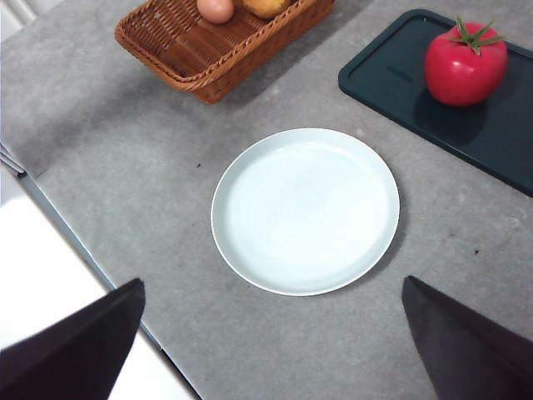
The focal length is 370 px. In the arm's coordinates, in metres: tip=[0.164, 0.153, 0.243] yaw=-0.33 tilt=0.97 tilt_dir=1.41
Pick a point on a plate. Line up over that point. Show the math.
Plate: at (306, 204)
Where the gripper would land: (333, 382)
Gap right in the picture ≈ -0.015 m
Gap up in the picture ≈ 0.163 m
Picture right, in the arm's axes = (cos(yaw), sin(yaw)) = (cos(-0.33), sin(-0.33)) = (0.946, -0.324)
Picture up, in the arm's axes = (-sin(yaw), cos(yaw)) = (0.324, 0.946)
Move = gap right * picture right + gap up * picture up = -0.015 * (0.946, -0.324) + 0.163 * (0.324, 0.946) = (0.039, 0.159) m
Target = tip + move = (0.164, 0.153) + (0.039, 0.159) = (0.203, 0.312) m
Distance to move = sqrt(0.039^2 + 0.159^2) = 0.164 m
Lined up already (within 0.02 m)? 0.164 >= 0.02, so no
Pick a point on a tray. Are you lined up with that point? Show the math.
Tray: at (489, 133)
Where the gripper would land: (333, 382)
Gap right in the picture ≈ 0.175 m
Gap up in the picture ≈ 0.224 m
Picture right, in the arm's axes = (cos(yaw), sin(yaw)) = (cos(-0.33), sin(-0.33)) = (0.946, -0.324)
Picture up, in the arm's axes = (-sin(yaw), cos(yaw)) = (0.324, 0.946)
Move = gap right * picture right + gap up * picture up = 0.175 * (0.946, -0.324) + 0.224 * (0.324, 0.946) = (0.238, 0.155) m
Target = tip + move = (0.164, 0.153) + (0.238, 0.155) = (0.402, 0.308) m
Distance to move = sqrt(0.238^2 + 0.155^2) = 0.284 m
Lined up (within 0.02 m)? 0.284 >= 0.02, so no
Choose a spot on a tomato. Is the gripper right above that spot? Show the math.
Tomato: at (465, 62)
Where the gripper would land: (333, 382)
Gap right in the picture ≈ 0.148 m
Gap up in the picture ≈ 0.258 m
Picture right, in the arm's axes = (cos(yaw), sin(yaw)) = (cos(-0.33), sin(-0.33)) = (0.946, -0.324)
Picture up, in the arm's axes = (-sin(yaw), cos(yaw)) = (0.324, 0.946)
Move = gap right * picture right + gap up * picture up = 0.148 * (0.946, -0.324) + 0.258 * (0.324, 0.946) = (0.224, 0.196) m
Target = tip + move = (0.164, 0.153) + (0.224, 0.196) = (0.388, 0.349) m
Distance to move = sqrt(0.224^2 + 0.196^2) = 0.298 m
Lined up (within 0.02 m)? 0.298 >= 0.02, so no
